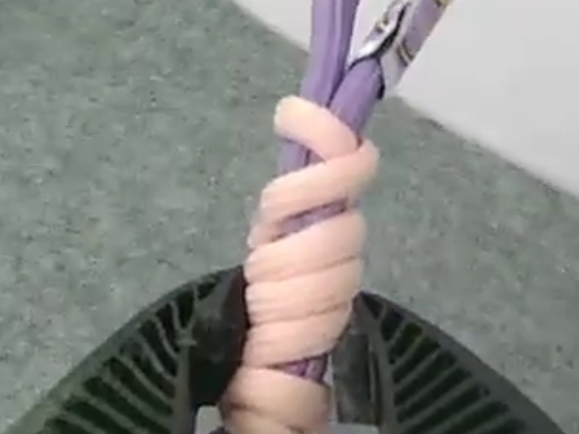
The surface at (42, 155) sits 36 cm from the camera.
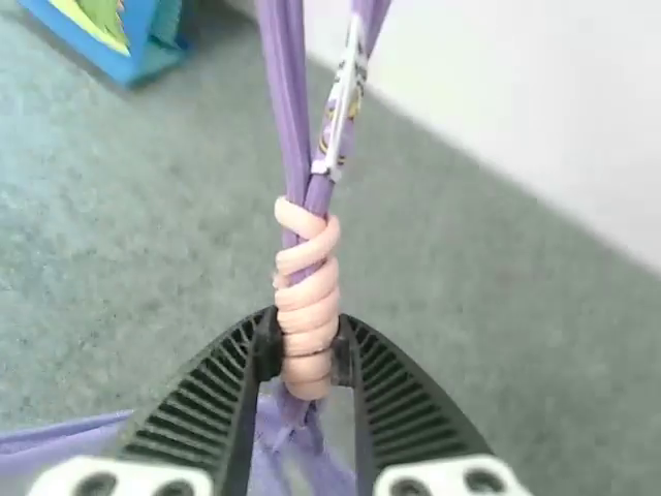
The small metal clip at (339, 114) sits 10 cm from the camera.
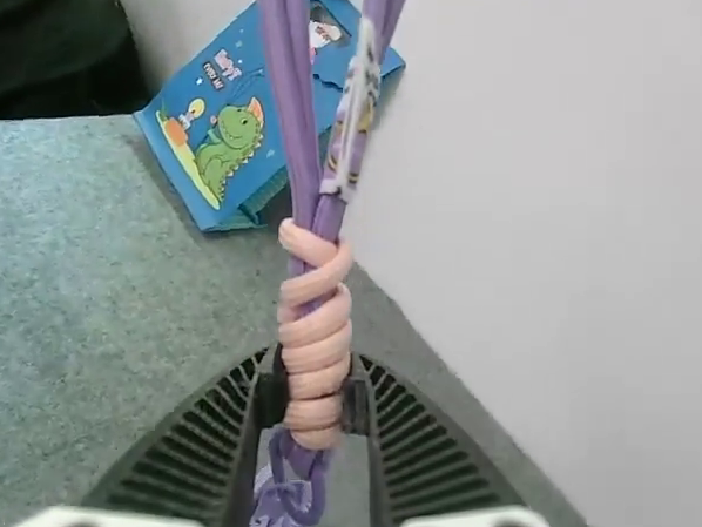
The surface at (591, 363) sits 45 cm from the camera.
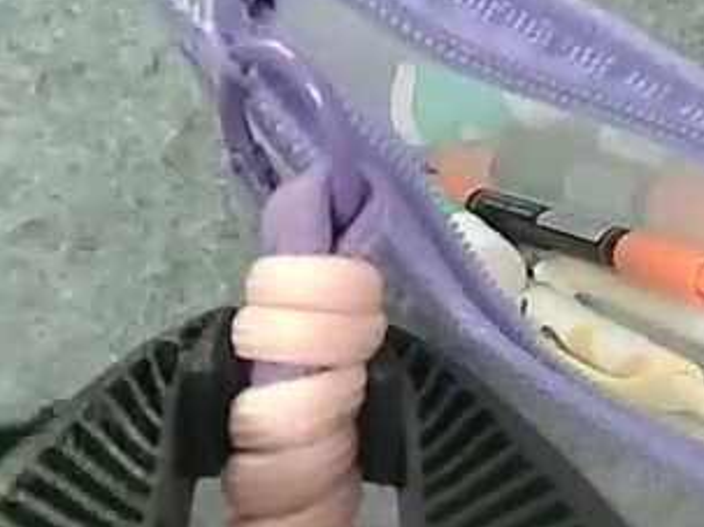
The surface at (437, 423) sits 11 cm from the camera.
